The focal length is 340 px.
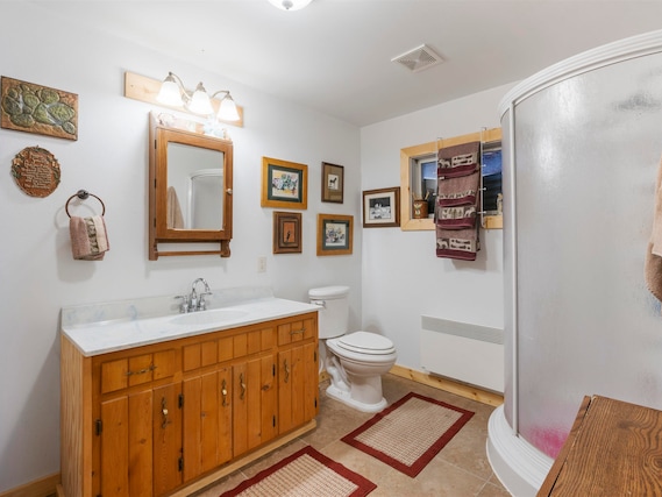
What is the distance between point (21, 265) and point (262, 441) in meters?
1.47

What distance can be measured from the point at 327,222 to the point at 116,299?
1.66m

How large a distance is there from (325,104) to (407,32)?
1.08 m

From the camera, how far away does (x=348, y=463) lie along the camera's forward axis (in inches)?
72.5

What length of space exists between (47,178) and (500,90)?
2803 millimetres

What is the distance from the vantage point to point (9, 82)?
1596 mm

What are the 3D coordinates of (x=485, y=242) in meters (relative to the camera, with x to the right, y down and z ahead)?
(1.16, -0.04, 2.47)

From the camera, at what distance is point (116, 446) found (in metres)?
1.42

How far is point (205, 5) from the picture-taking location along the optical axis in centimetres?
163

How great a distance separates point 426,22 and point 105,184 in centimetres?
189

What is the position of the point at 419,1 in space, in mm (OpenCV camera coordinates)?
(418, -1156, 1566)

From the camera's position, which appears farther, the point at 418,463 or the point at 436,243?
the point at 436,243

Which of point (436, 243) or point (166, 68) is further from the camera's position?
point (436, 243)

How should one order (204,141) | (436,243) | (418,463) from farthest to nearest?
(436,243) > (204,141) > (418,463)

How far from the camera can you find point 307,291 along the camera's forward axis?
2.84m

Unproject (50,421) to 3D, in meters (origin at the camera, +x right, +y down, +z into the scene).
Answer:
(-1.37, 0.85, 1.71)

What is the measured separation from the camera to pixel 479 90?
8.08 feet

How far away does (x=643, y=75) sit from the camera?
1.22 meters

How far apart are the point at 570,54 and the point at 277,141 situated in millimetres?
1984

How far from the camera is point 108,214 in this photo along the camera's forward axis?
1872 millimetres

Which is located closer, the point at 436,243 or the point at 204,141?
the point at 204,141

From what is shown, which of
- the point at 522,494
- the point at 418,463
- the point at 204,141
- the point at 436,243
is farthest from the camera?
the point at 436,243

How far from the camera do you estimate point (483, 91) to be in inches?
97.2
